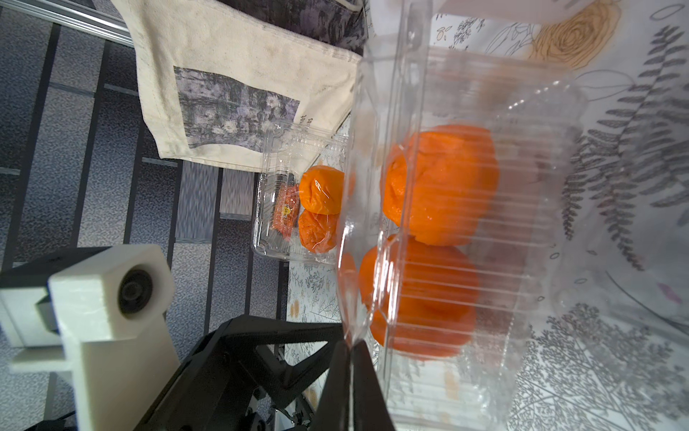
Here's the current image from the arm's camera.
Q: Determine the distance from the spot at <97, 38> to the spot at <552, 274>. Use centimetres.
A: A straight line from the spot at <97, 38> to the spot at <552, 274> would be 90.5 centimetres long.
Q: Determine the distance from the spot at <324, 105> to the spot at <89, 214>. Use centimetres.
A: A straight line from the spot at <324, 105> to the spot at <89, 214> would be 55.0 centimetres long.
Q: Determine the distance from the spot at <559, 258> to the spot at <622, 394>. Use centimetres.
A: A straight line from the spot at <559, 258> to the spot at <622, 394> would be 6.0 centimetres long.
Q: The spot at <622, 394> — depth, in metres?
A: The spot at <622, 394> sits 0.110 metres from the camera.
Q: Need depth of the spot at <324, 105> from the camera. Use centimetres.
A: The spot at <324, 105> lies at roughly 39.8 centimetres from the camera.
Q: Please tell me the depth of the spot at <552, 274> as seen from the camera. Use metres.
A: Looking through the camera, the spot at <552, 274> is about 0.137 metres away.
